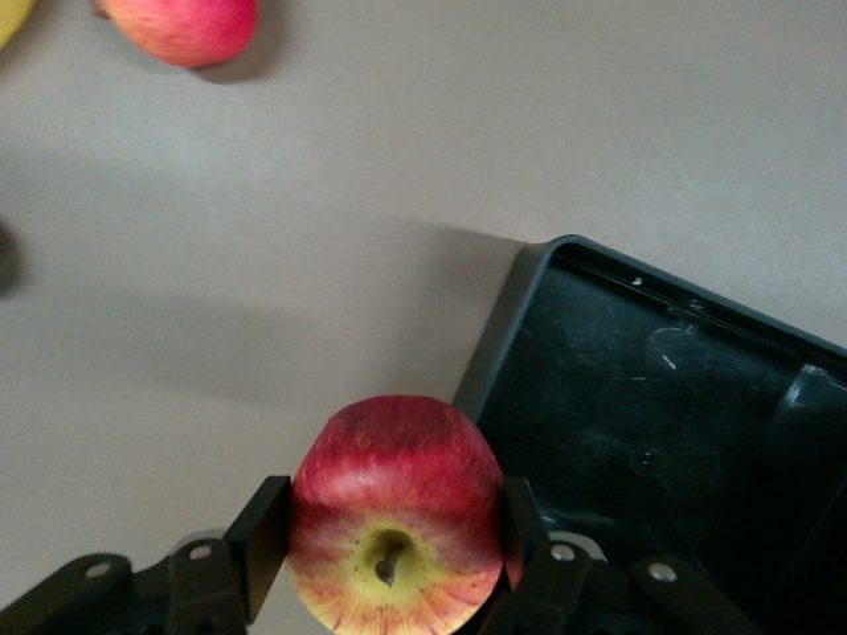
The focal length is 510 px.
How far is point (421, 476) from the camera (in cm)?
13.9
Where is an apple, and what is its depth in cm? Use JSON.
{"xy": [395, 541], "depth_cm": 14.4}
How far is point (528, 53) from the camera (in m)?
0.32
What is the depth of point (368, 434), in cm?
15.0
